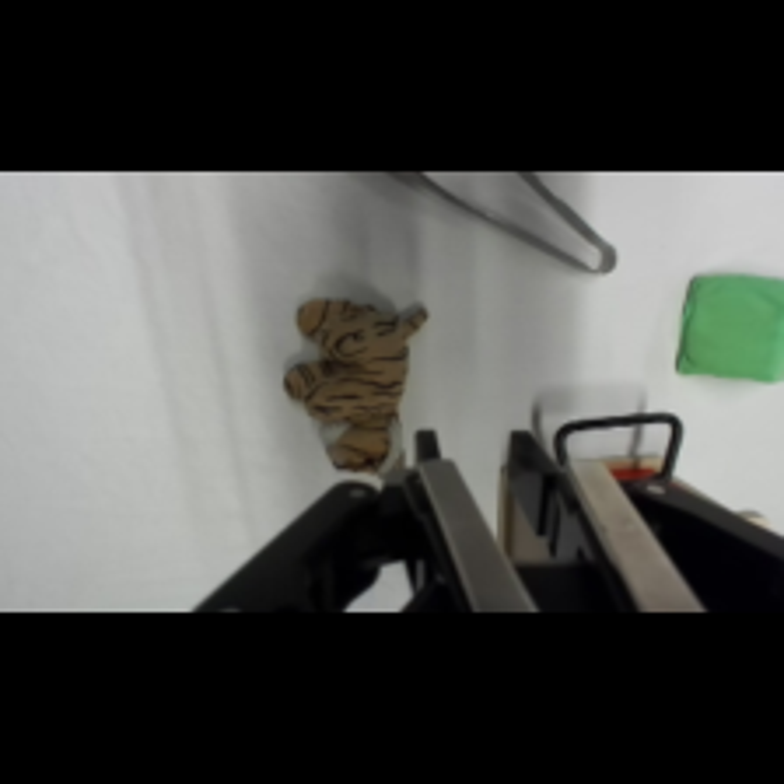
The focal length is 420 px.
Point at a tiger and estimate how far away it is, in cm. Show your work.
Position in the image: (362, 376)
Endpoints: (332, 456), (364, 305)
Size in the image = √((364 - 332)² + (456 - 305)²) = 154 px
True size ≈ 11.3 cm
Depth = focal length · true size / size in the image = 420 · 11.3 / 154 = 30.8 cm
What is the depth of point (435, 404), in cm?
35.7
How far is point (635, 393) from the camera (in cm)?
36.9
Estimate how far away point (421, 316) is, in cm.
33.0
